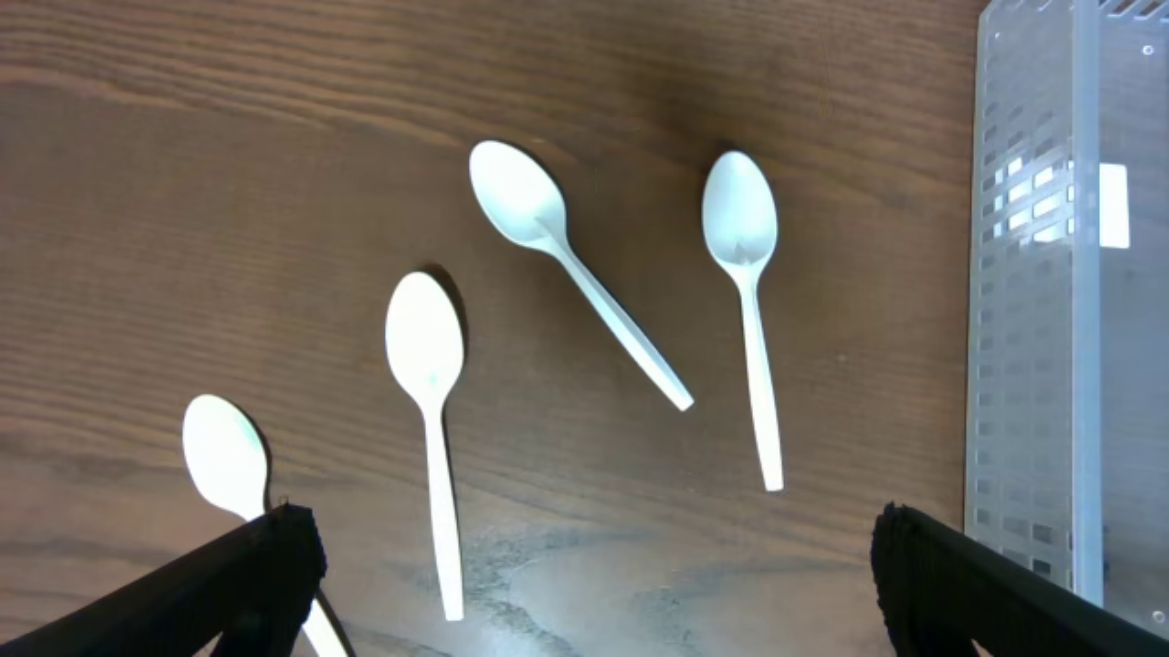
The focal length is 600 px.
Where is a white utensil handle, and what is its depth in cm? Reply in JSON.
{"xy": [634, 344], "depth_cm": 30.0}
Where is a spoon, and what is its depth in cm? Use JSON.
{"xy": [521, 201], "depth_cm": 30.3}
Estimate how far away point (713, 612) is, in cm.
28.3
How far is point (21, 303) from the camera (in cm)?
31.2
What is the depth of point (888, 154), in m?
0.32
